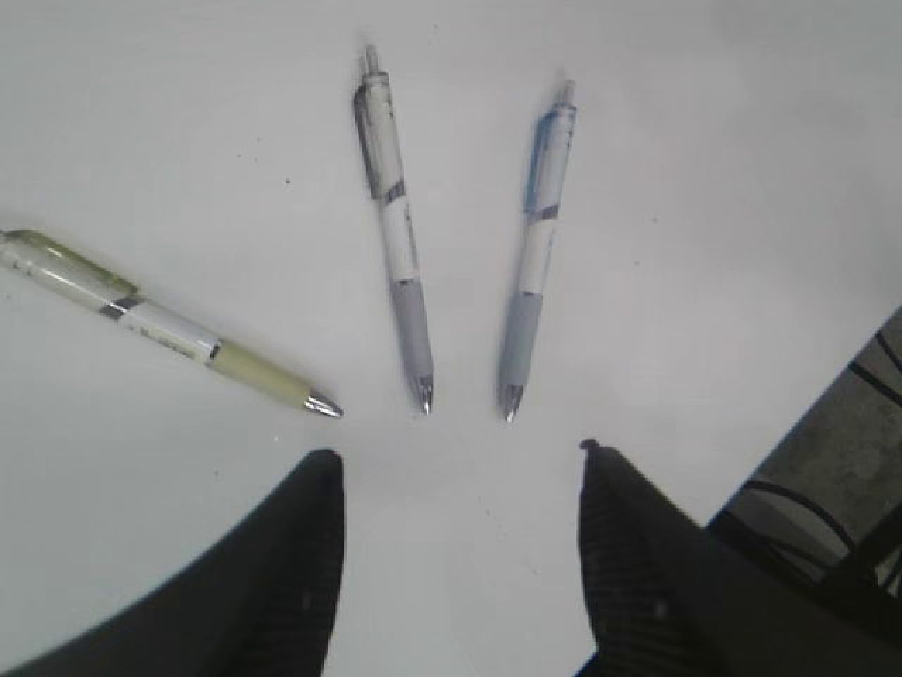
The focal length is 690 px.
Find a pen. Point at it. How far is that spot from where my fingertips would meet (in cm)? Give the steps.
Where the fingertips would meet: pixel (465, 498), depth ≈ 12.0 cm
Pen: pixel (374, 113), depth ≈ 28.4 cm
Ahead = object depth − fingertip depth = 28.4 − 12.0 = 16.4 cm
Right of the fingertips ≈ -3.4 cm
Down from the fingertips ≈ -11.4 cm
Distance = √(ahead² + right² + down²) = √(16.4² + (-3.4)² + (-11.4)²) = 20.3 cm
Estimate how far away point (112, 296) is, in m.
0.25
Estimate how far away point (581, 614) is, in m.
0.32
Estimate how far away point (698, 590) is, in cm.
7.7
